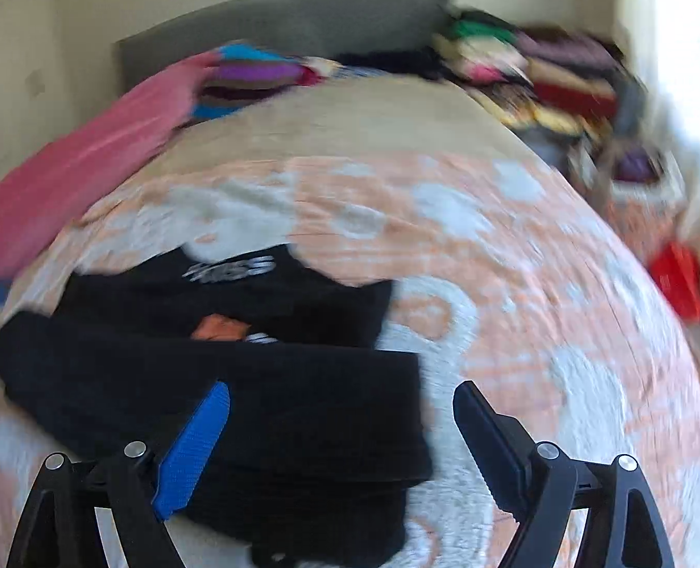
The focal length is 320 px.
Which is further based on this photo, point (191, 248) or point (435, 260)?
point (191, 248)

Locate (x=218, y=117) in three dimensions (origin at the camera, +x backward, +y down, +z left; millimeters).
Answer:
(-936, -590, 454)

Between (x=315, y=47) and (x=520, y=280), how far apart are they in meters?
1.773

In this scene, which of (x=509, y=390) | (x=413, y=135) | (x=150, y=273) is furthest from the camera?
(x=413, y=135)

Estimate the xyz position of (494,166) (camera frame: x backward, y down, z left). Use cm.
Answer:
(-49.8, -21.1, -25.8)

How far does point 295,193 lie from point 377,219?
0.133 metres

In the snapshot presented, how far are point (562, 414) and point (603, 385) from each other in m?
0.058

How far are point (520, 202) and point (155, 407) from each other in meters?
0.486

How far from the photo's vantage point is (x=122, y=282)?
295 mm

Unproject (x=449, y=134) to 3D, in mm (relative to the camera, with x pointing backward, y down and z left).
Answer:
(-635, -339, -224)

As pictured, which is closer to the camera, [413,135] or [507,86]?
[413,135]

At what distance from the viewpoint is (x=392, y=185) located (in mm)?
445

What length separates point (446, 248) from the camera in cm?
33.0

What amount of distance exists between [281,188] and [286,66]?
37.77 inches

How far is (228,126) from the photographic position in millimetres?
800

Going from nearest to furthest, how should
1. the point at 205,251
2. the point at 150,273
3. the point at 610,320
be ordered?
the point at 610,320 → the point at 150,273 → the point at 205,251

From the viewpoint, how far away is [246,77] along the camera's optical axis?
877 mm

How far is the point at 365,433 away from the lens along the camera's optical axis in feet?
0.499

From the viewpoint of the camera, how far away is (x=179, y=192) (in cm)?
45.9

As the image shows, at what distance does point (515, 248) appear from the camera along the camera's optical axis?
0.330m

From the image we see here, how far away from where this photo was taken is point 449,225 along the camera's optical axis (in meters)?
0.362

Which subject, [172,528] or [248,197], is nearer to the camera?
[172,528]

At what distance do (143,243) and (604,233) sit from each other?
2.193 ft
